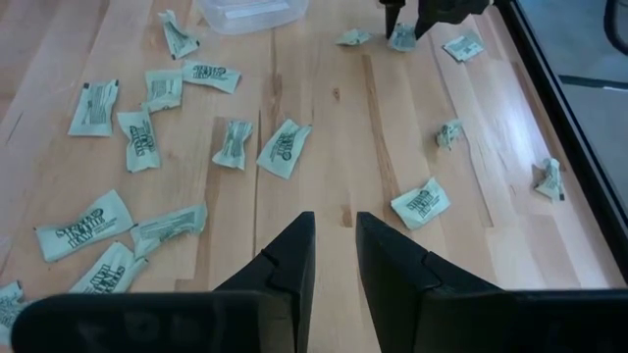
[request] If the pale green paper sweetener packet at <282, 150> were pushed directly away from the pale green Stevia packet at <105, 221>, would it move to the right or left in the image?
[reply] right
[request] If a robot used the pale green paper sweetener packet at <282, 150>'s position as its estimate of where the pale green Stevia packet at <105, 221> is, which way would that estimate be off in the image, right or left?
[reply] right
